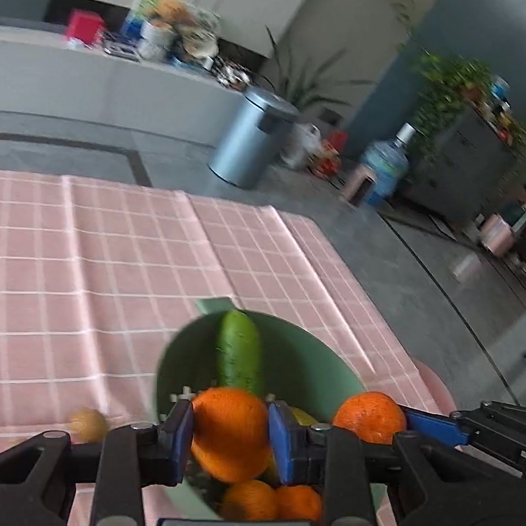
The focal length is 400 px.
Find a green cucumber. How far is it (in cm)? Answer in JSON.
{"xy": [238, 350], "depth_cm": 29.7}
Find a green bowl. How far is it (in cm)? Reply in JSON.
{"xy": [309, 369], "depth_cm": 35.6}
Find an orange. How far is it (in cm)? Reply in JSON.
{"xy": [232, 431], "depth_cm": 14.1}
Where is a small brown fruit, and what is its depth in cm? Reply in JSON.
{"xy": [88, 423], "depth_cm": 26.3}
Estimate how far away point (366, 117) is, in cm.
228.0
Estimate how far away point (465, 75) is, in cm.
196.0
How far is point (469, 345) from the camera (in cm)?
176.9
